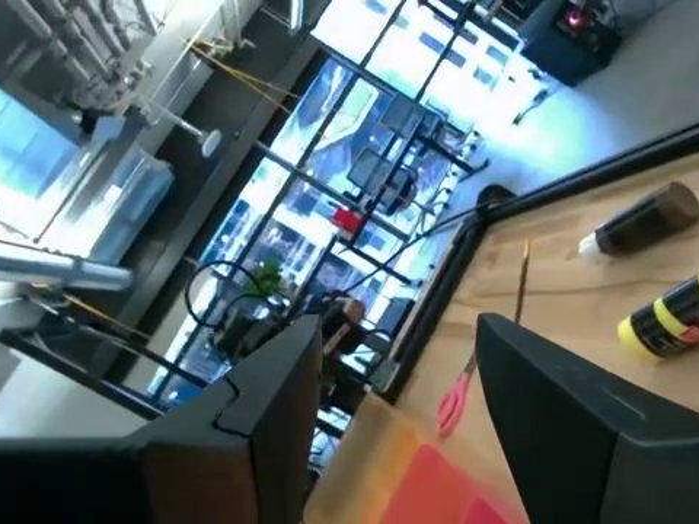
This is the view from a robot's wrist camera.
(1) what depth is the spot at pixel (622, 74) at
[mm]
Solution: approx. 2841 mm
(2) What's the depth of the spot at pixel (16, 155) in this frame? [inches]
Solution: approx. 109.4 in
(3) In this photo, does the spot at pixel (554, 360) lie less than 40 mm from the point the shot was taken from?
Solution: no
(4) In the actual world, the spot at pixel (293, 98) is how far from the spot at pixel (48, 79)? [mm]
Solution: approx. 2152 mm
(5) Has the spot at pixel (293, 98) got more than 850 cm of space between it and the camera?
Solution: no
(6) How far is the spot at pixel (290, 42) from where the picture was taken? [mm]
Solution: approx. 4713 mm
